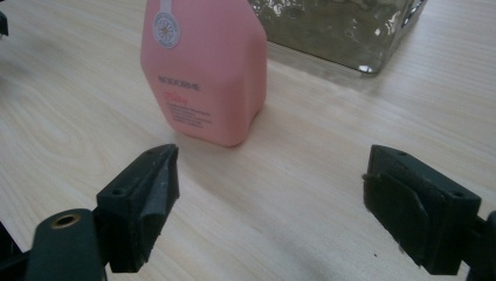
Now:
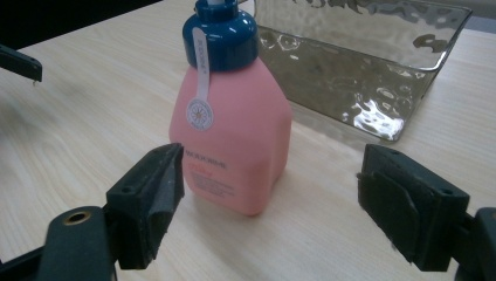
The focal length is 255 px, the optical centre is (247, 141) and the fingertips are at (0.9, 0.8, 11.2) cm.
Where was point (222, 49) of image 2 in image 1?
out of view
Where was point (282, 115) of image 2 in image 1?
[254, 35]
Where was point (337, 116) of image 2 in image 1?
[317, 53]
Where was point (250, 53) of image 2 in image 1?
out of view
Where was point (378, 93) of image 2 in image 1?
[356, 22]
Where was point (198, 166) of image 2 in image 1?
[173, 94]
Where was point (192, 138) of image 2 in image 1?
[162, 59]
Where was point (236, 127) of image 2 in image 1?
[204, 41]
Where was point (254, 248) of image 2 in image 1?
[235, 176]
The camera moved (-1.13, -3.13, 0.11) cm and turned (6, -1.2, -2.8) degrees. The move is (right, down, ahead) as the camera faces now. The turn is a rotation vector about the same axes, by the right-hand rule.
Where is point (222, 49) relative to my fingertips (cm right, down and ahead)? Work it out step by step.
Same point in image 1: out of view, so can't triangulate
Depth by eye ≈ 11.7 cm
Right of the camera = (x − centre x) × depth / focal length = (222 − 247) × 11.7 / 255 = -1.1 cm
Down from the camera = (y − centre y) × depth / focal length = (49 − 141) × 11.7 / 255 = -4.2 cm
From the fingertips = (right, down, depth) − fingertips = (-1.1, -4.2, 11.7) − (0.9, 0.8, 11.2) = (-2.0, -5.0, 0.5) cm
Is that point where the fingertips would close? no
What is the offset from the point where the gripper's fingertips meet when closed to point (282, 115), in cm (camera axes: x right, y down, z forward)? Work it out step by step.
Same point in image 1: (254, 35)
Lens distortion: small
With the camera's turn undone = (254, 35) rotated by (-6, 1.2, 2.8) degrees = (263, 66)
Shift in y = 66 − 115 = -49 px
Pixels from centre = 66 − 141 = -75 px
Depth = (focal length × move down − pixels from centre × move ahead) / shift = (255 × (-3.13) − (-75) × 0.11) / (-49) = (-798.15 − (-8.25)) / (-49) = -789.9 / (-49) = 16.1 cm
Right of the camera = (x − centre x) × depth / focal length = (282 − 247) × 16.1 / 255 = 2.2 cm
Down from the camera = (y − centre y) × depth / focal length = (115 − 141) × 16.1 / 255 = -1.6 cm
From the fingertips = (right, down, depth) − fingertips = (2.2, -1.6, 16.1) − (0.9, 0.8, 11.2) = (1.3, -2.4, 4.9) cm
Is that point where the fingertips would close? no
